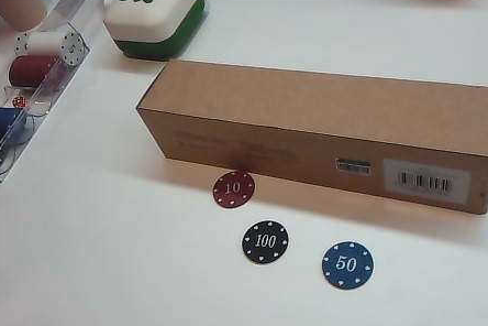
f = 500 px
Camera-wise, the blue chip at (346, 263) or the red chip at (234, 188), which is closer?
The blue chip.
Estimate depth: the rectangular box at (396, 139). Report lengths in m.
0.351 m.
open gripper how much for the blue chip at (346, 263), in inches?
1.5 in.
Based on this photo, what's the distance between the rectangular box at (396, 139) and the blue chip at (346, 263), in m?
0.100 m.
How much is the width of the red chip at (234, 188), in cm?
3.8 cm.
